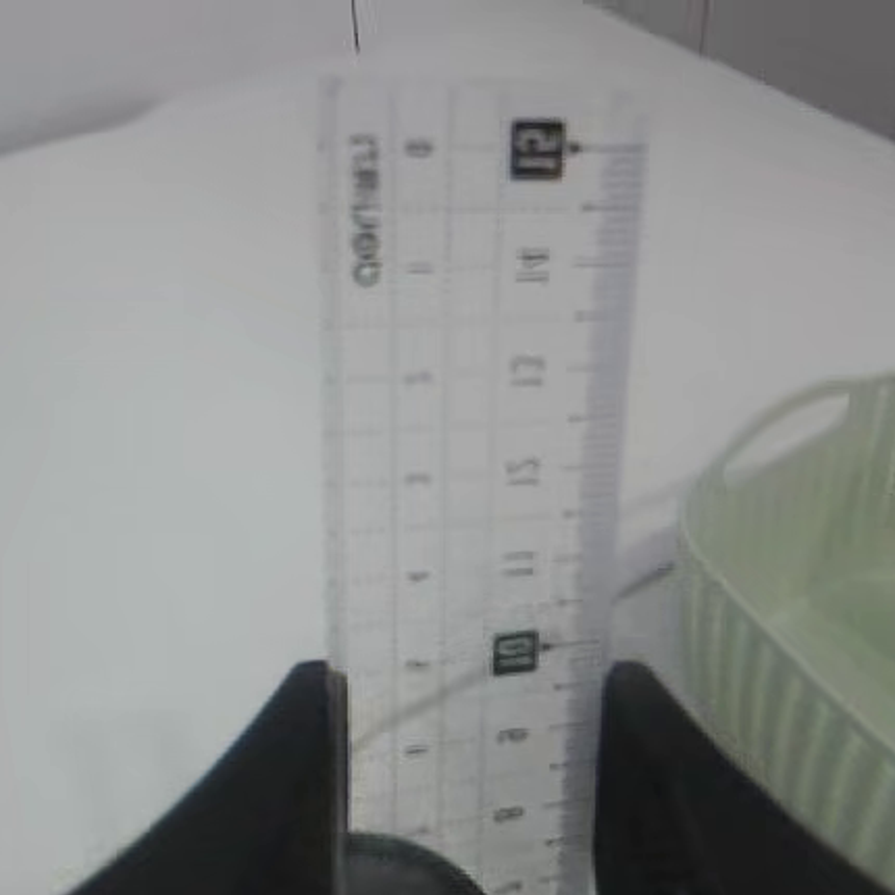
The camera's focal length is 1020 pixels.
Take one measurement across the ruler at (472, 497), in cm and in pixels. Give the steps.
Real span: about 9.2 cm
Edge pixels: (463, 866), (484, 83)
Span in the image = sqrt((484 - 463)^2 + (866 - 83)^2) = 783 px
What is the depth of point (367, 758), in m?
0.12
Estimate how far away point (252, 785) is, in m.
0.09
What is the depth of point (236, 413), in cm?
53.0
